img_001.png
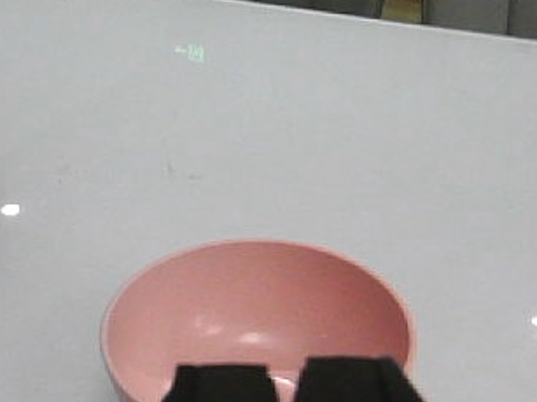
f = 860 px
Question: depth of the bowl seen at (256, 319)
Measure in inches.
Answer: From where the picture was taken, the bowl seen at (256, 319) is about 16.7 in away.

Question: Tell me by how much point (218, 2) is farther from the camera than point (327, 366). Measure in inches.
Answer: The depth of point (218, 2) exceeds that of point (327, 366) by 32.9 in.

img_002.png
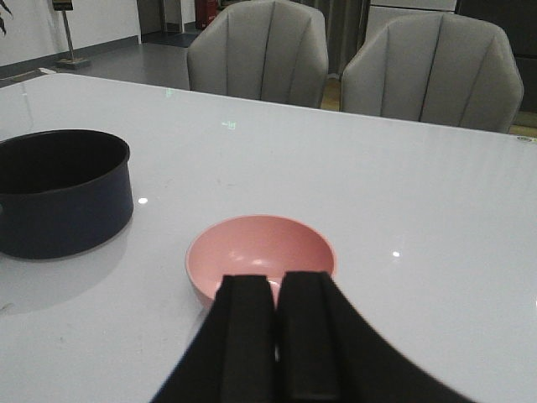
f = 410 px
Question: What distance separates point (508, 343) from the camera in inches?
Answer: The camera is separated from point (508, 343) by 14.4 in.

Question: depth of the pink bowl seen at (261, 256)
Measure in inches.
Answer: The pink bowl seen at (261, 256) appears at a camera distance of 16.6 in.

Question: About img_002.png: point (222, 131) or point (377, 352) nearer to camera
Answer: Between point (222, 131) and point (377, 352), the one more in the foreground is point (377, 352).

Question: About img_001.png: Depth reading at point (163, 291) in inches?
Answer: From the lens, point (163, 291) is about 16.1 in away.

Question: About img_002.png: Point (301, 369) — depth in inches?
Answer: Relative to the camera, point (301, 369) sits at a depth of 2.9 in.

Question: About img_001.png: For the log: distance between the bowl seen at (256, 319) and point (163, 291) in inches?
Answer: The straight-line distance between the bowl seen at (256, 319) and point (163, 291) is 1.9 in.

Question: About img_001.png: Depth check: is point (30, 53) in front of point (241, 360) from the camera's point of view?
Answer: No.

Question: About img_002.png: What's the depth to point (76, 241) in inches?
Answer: The depth at point (76, 241) is 17.4 in.

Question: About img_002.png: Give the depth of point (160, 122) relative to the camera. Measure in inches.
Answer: The range from the camera to point (160, 122) is 31.7 in.

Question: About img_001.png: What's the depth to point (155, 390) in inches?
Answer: From the lens, point (155, 390) is about 15.2 in away.

